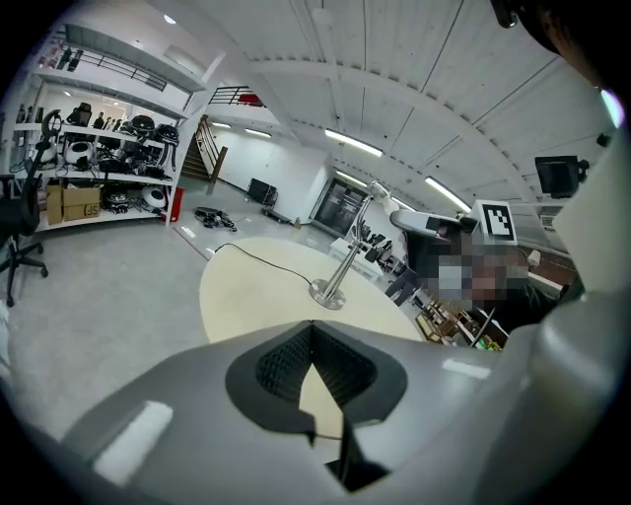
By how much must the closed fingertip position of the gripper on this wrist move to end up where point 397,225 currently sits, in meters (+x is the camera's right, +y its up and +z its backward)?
(0.125, 0.092, -0.102)

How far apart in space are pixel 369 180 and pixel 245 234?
4856 mm

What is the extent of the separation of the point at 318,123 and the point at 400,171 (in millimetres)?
2467

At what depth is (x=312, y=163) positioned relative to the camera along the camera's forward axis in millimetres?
4661

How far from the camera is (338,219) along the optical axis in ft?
18.452

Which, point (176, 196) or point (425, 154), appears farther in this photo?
point (425, 154)

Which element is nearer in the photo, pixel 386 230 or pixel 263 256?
pixel 263 256

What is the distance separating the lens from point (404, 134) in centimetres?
200.0

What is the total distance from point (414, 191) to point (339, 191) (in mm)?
2628

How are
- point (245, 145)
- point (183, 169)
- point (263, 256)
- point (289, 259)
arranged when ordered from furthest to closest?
point (245, 145) > point (183, 169) > point (289, 259) > point (263, 256)

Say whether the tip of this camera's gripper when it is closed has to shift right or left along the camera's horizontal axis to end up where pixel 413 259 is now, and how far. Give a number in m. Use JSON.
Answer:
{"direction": "right", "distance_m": 0.170}

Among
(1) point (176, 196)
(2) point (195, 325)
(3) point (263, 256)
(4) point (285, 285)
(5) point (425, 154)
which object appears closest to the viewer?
(4) point (285, 285)

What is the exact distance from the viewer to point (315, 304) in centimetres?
49.9

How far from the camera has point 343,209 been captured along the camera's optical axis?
5497mm

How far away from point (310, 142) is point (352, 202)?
262.0cm

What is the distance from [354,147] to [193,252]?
4.371 m

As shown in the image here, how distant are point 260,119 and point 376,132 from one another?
340.5cm

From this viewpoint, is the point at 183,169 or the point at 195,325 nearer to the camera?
the point at 195,325

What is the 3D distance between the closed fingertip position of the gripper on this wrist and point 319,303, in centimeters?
42.4

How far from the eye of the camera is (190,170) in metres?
3.612

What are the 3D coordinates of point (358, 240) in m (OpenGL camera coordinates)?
(0.159, 0.034, -0.500)

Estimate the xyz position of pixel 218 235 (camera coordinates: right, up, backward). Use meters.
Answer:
(-1.502, 0.235, -2.157)

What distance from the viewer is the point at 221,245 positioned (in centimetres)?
195.7

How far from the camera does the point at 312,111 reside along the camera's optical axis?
2.670 m

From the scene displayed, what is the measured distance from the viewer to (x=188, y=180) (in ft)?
12.172

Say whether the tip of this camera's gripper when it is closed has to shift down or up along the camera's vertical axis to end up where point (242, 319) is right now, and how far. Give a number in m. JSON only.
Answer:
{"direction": "down", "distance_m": 0.107}

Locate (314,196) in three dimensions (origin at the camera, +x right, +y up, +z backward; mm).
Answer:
(70, 2004, -5425)
